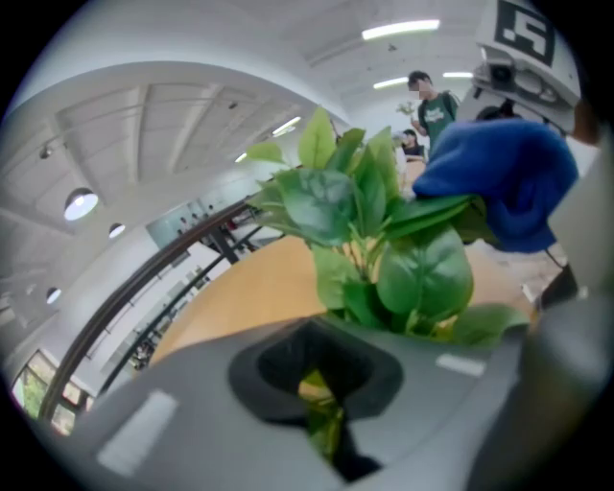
Of the two, the surface at (260, 288) and the surface at (357, 170), which is closest to the camera? Answer: the surface at (357, 170)
Of the surface at (369, 180) and the surface at (296, 286), which one is farther from the camera? Answer: the surface at (296, 286)
What's the depth of the surface at (213, 320) in this frame? Answer: 35.0 cm
Estimate the distance from the camera to the surface at (221, 245). Answer: 75.6 cm
The surface at (286, 254) is how far from the camera? Answer: 54.4 cm
what is distance between the surface at (213, 320) and the surface at (357, 170) Answer: 48.9 cm
